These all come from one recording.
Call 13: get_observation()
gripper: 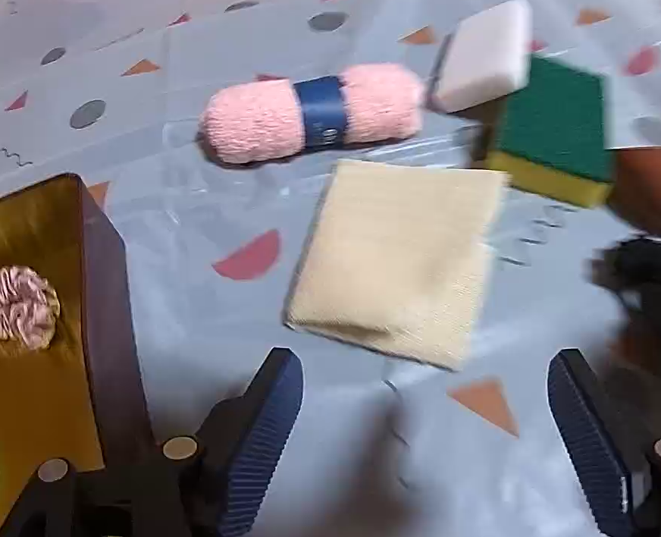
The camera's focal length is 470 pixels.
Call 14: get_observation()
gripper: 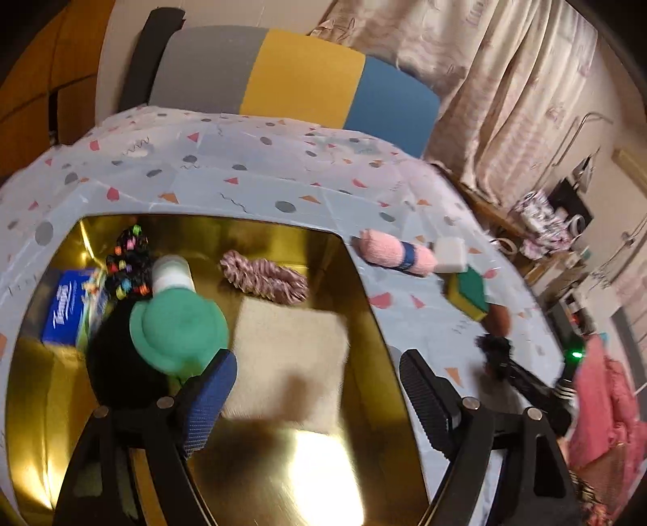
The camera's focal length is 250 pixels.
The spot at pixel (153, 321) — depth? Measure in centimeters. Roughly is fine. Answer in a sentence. From the viewpoint of this photo, the spot at pixel (153, 321) is 14 cm away.
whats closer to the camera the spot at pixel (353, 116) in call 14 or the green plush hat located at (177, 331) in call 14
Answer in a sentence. Between the spot at pixel (353, 116) in call 14 and the green plush hat located at (177, 331) in call 14, the lens is nearest to the green plush hat located at (177, 331) in call 14.
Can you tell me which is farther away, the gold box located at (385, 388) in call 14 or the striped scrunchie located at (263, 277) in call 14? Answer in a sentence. Of the gold box located at (385, 388) in call 14 and the striped scrunchie located at (263, 277) in call 14, the one farther from the camera is the striped scrunchie.
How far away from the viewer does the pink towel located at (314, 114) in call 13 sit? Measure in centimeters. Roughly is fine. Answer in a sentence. The pink towel located at (314, 114) in call 13 is at a depth of 24 cm.
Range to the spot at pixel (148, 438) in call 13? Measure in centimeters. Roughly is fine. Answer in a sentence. The spot at pixel (148, 438) in call 13 has a depth from the camera of 18 cm.
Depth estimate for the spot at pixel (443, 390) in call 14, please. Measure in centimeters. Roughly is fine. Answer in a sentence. Looking through the camera, the spot at pixel (443, 390) in call 14 is about 8 cm away.
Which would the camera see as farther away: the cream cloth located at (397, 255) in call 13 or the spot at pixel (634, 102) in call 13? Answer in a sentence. Depth comparison of the cream cloth located at (397, 255) in call 13 and the spot at pixel (634, 102) in call 13: the farther is the spot at pixel (634, 102) in call 13.
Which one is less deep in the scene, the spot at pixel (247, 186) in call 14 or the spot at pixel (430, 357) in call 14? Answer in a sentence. Out of the spot at pixel (247, 186) in call 14 and the spot at pixel (430, 357) in call 14, closest to the camera is the spot at pixel (430, 357) in call 14.
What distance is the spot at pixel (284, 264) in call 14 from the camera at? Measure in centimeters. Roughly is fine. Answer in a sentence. The depth of the spot at pixel (284, 264) in call 14 is 26 cm.
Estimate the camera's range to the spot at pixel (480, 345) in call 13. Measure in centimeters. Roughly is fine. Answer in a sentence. Measured from the camera, the spot at pixel (480, 345) in call 13 is 21 cm away.
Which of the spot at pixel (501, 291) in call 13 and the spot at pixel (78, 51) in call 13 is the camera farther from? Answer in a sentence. Of the spot at pixel (501, 291) in call 13 and the spot at pixel (78, 51) in call 13, the one with the larger depth is the spot at pixel (78, 51) in call 13.
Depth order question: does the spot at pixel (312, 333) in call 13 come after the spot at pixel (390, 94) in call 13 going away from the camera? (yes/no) no
